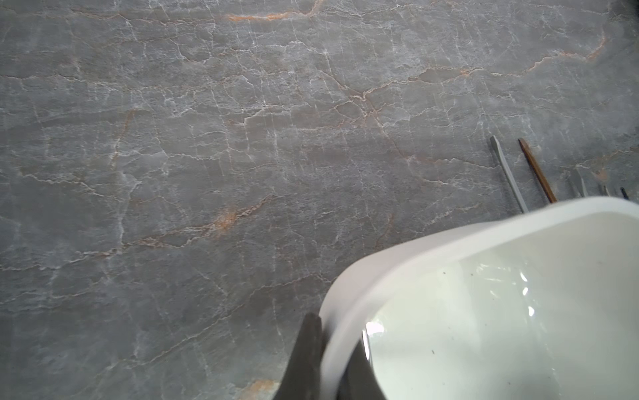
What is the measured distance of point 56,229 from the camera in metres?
0.136

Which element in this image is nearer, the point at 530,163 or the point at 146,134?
the point at 146,134

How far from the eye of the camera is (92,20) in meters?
0.170

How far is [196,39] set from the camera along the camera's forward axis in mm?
184

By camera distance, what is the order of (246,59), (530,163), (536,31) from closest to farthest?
1. (246,59)
2. (530,163)
3. (536,31)

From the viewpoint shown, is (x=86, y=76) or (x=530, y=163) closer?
(x=86, y=76)

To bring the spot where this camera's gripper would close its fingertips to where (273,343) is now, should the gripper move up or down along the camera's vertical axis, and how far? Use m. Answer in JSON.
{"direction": "down", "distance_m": 0.038}

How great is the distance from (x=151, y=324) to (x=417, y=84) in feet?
0.913

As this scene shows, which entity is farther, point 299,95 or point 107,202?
point 299,95

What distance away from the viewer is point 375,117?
201 mm

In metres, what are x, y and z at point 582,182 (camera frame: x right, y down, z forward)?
(0.277, -0.015, 0.235)

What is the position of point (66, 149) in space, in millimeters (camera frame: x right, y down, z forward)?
(-168, -30, 147)

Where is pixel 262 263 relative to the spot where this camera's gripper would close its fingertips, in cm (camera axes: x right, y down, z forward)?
(-4.0, -0.8, 5.9)

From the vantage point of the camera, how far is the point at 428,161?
0.202 meters

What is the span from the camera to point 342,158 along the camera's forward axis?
0.185 meters

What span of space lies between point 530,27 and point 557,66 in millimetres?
56

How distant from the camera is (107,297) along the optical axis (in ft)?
0.437

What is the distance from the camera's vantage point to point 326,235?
16.8 centimetres

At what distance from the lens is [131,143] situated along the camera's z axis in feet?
0.511

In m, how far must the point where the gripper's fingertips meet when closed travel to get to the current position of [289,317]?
0.063

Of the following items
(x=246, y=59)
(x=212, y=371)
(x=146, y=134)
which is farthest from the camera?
(x=246, y=59)

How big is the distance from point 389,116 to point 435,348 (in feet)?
0.570

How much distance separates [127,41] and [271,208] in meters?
0.165

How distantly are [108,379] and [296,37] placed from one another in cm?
26.4

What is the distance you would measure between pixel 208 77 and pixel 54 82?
0.328 feet

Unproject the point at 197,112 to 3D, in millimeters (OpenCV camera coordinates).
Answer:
(-93, -60, 170)

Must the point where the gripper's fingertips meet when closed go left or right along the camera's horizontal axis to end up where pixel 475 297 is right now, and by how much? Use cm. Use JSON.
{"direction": "right", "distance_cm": 11.2}
